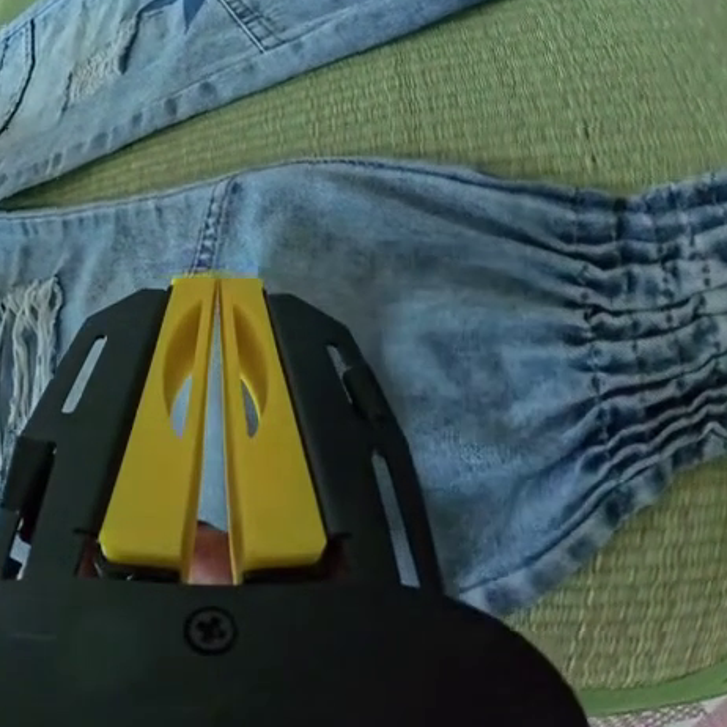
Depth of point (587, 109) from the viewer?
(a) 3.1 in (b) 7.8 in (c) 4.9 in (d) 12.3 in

b

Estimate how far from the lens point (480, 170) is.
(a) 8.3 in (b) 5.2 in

a

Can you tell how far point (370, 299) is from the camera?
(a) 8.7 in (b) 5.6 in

a

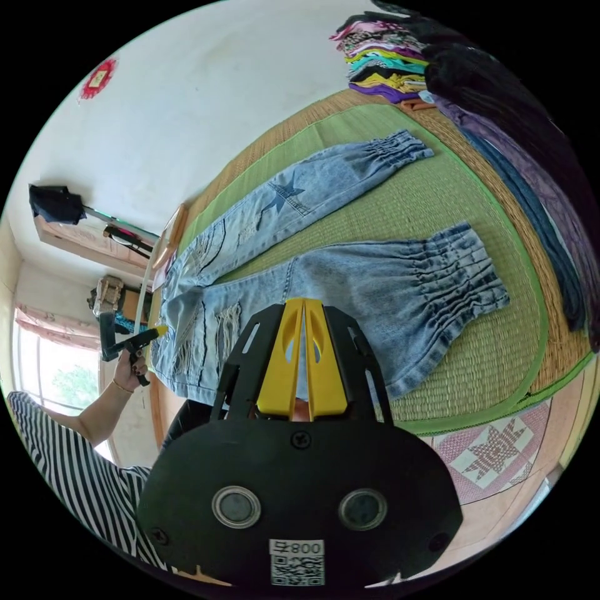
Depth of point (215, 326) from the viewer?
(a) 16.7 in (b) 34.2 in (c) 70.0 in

a

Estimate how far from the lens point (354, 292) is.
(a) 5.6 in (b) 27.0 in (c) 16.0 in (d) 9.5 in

d

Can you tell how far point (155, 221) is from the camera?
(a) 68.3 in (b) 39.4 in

b

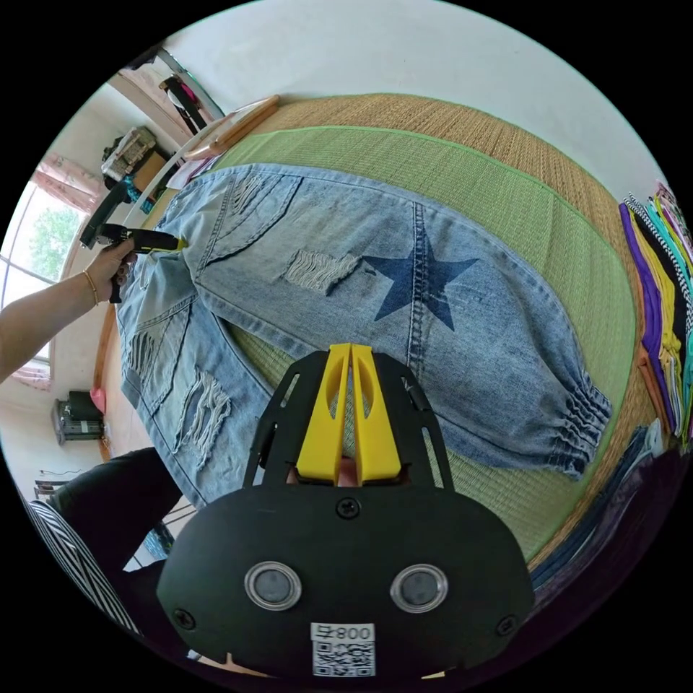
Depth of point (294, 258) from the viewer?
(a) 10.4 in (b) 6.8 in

a

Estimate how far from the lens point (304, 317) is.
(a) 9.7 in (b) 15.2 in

a

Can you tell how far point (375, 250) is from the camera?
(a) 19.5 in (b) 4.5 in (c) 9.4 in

c

